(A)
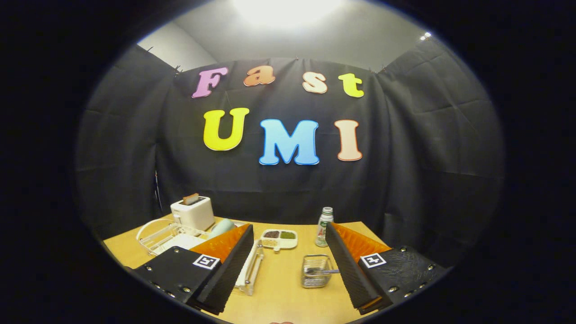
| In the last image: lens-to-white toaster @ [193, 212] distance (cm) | 49.8 |
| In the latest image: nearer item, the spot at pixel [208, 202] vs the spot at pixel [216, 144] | spot at pixel [208, 202] |
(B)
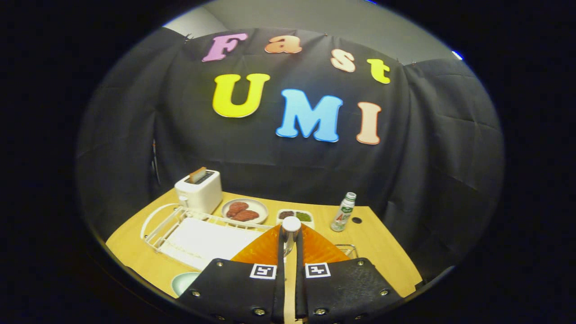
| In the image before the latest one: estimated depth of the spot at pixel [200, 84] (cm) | 84.3 |
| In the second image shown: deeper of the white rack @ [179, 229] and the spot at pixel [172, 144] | spot at pixel [172, 144] |
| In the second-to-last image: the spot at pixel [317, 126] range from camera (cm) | 88.4 |
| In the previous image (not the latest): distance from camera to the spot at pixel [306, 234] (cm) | 60.6 |
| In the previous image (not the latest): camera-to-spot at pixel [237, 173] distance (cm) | 84.4 |
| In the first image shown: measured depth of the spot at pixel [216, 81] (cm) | 86.1 |
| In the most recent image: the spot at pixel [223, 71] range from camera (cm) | 64.5 |
